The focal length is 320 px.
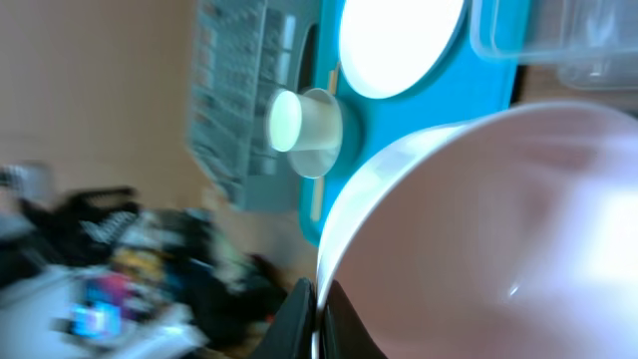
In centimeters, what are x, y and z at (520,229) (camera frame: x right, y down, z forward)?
(9.8, 2.5, 15.3)

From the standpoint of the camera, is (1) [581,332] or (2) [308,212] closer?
(1) [581,332]

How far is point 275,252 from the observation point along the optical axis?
2.114 ft

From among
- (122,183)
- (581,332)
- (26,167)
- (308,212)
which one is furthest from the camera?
(122,183)

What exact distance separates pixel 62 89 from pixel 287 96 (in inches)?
29.99

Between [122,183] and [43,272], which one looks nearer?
[43,272]

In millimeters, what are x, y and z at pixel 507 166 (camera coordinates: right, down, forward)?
(86, -5, 144)

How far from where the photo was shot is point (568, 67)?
0.766 feet

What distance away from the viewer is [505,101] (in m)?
0.269

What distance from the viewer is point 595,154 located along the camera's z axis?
130 millimetres

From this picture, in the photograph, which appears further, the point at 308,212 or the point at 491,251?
the point at 308,212

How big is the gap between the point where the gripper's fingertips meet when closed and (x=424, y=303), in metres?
0.084

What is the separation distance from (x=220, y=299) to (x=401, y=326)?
441 mm

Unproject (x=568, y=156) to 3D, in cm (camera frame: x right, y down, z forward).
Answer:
(10.7, -0.9, 13.5)

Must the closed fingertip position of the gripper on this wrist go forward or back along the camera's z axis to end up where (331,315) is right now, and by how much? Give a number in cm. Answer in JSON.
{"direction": "back", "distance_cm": 2.5}

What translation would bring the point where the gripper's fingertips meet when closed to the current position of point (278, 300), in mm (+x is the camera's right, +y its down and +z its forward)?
(-68, 186, 488)

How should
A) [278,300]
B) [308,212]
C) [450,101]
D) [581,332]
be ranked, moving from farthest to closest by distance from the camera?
1. [278,300]
2. [308,212]
3. [450,101]
4. [581,332]

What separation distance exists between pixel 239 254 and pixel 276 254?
0.216 meters

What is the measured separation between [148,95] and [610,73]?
1009mm

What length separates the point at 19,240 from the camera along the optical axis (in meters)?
0.356

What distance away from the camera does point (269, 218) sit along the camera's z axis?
67.1 centimetres

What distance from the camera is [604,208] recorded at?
13.7cm

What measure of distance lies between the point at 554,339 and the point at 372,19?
378 mm

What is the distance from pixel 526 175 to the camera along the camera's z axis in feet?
0.476

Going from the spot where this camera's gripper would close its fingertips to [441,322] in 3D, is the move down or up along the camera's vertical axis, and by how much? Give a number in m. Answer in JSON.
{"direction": "down", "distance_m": 0.035}

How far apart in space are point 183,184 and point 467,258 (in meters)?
1.035

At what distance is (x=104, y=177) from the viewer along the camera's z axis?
939 mm
